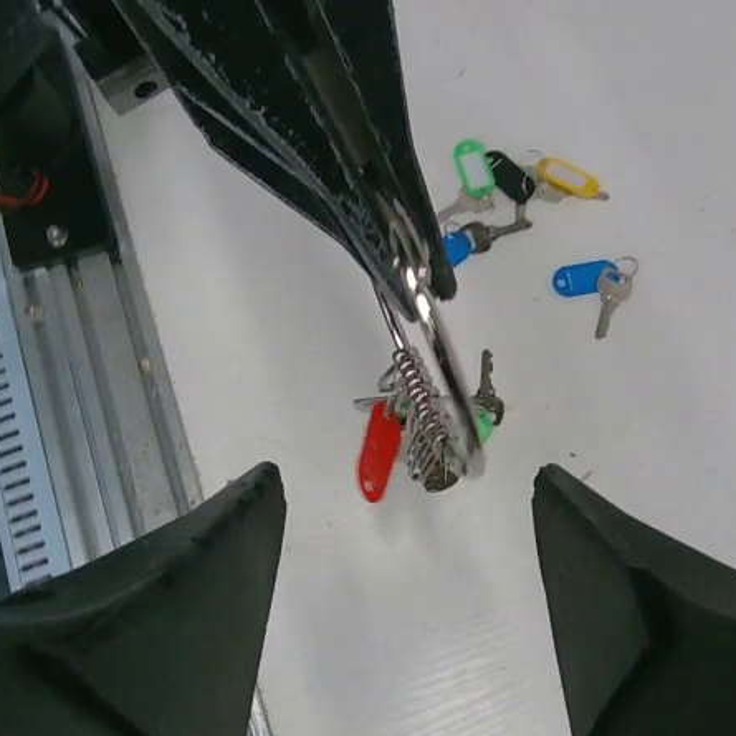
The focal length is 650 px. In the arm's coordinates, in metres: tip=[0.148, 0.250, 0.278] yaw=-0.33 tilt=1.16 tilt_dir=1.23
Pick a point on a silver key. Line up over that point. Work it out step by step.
Silver key: at (463, 205)
Where the gripper would land: (407, 544)
Gap right in the image ≈ 0.039 m
Gap up in the image ≈ 0.238 m
Image right, in the arm's axes = (cos(yaw), sin(yaw)) = (cos(-0.33), sin(-0.33)) = (0.946, -0.324)
Image up, in the arm's axes = (-sin(yaw), cos(yaw)) = (0.324, 0.946)
Move = gap right · image right + gap up · image up = 0.039 · (0.946, -0.324) + 0.238 · (0.324, 0.946) = (0.114, 0.213) m
Goal = tip + move = (0.148, 0.250) + (0.114, 0.213) = (0.262, 0.463) m
Length of the move = √(0.114² + 0.213²) = 0.242 m
Lined up already (within 0.02 m)? 0.242 ≥ 0.02, so no
